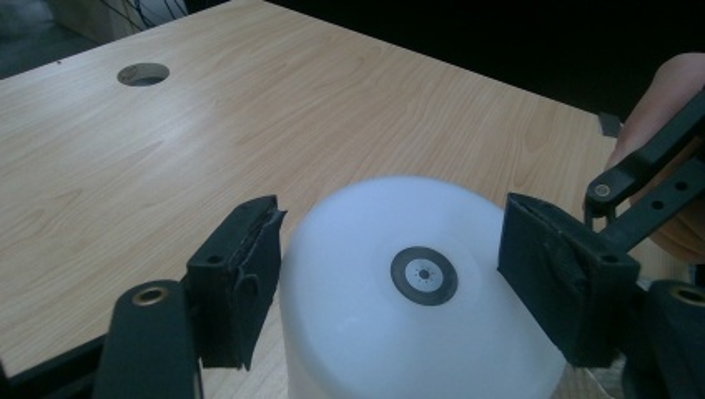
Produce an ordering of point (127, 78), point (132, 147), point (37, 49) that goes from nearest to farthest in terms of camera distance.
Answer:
point (132, 147)
point (127, 78)
point (37, 49)

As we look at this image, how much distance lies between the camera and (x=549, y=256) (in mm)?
76

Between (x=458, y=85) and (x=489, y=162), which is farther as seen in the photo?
(x=458, y=85)

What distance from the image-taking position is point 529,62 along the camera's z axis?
0.48 m

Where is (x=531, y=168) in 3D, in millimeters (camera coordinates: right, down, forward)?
(166, -28, 329)

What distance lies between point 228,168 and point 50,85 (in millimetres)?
212

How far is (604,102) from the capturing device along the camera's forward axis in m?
0.46

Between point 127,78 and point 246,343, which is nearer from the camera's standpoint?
point 246,343

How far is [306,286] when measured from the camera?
0.09 m

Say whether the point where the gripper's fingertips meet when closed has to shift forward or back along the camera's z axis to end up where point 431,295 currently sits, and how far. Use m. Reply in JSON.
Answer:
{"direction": "back", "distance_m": 0.026}

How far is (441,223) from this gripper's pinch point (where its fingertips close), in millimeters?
20

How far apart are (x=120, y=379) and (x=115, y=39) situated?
1.68 metres

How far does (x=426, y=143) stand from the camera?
33.8 centimetres

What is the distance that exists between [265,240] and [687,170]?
5.82 inches

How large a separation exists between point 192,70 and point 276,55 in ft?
0.32

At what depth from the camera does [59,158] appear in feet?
0.91

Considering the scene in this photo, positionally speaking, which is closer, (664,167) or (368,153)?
(664,167)

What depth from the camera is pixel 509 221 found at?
0.300ft

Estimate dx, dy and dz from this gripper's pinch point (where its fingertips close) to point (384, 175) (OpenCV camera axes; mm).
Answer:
(18, -26, 190)

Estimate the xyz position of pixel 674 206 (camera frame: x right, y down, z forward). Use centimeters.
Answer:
(11.3, 0.3, 12.5)

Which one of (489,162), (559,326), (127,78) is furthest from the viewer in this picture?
(127,78)

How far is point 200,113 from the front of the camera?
33.4 centimetres

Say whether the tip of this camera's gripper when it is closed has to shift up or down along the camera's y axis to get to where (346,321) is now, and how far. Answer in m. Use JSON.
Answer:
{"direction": "down", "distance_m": 0.021}

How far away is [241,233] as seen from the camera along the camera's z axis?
78 mm

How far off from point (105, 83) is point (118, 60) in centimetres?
4.7

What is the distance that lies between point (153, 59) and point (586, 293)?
0.45m

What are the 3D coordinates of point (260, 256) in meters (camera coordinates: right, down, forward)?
(-0.020, 0.013, 0.081)
